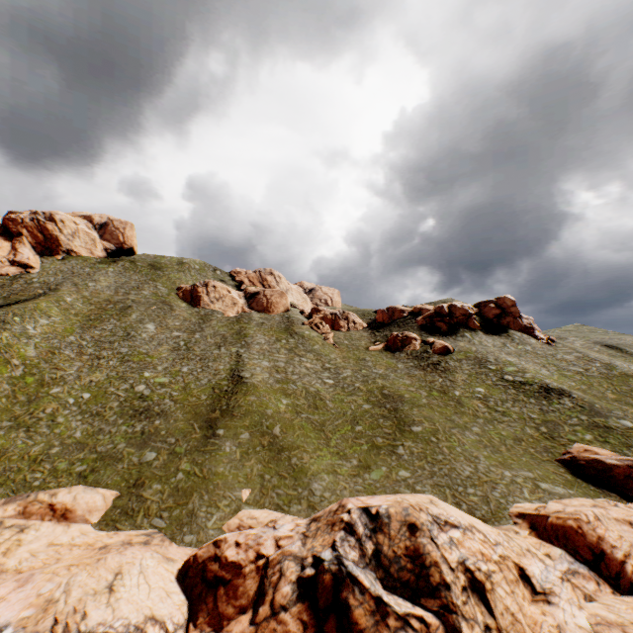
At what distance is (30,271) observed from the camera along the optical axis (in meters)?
65.7

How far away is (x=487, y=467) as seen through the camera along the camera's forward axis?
2877 cm

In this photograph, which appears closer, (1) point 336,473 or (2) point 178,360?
(1) point 336,473

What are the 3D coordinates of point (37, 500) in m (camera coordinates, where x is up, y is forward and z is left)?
(-12.88, 22.09, 19.50)

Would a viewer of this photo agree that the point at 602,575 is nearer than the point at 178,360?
Yes

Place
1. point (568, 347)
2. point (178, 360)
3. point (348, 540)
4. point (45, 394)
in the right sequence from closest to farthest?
1. point (348, 540)
2. point (45, 394)
3. point (178, 360)
4. point (568, 347)

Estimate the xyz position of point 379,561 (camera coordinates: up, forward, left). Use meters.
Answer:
(-12.22, 15.80, -3.14)

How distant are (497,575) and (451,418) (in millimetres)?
21906

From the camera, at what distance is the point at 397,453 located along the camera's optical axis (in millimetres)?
30734

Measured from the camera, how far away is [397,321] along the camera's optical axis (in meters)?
68.9

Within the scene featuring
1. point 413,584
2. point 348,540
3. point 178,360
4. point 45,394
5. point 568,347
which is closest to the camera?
point 413,584

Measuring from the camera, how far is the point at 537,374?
4553 cm

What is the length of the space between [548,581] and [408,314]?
178 feet

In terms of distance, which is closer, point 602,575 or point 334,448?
point 602,575

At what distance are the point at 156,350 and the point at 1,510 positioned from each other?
2916 cm

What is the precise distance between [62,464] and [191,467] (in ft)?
38.3

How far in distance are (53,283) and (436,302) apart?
78911 millimetres

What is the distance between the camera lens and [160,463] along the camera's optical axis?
28594 mm

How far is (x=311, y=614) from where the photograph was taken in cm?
1383

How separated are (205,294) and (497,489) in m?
61.8

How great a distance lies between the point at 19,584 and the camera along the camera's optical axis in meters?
14.0

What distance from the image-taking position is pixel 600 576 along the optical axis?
60.6 ft

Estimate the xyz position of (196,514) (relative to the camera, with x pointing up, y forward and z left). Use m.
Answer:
(-14.81, 23.64, 8.98)
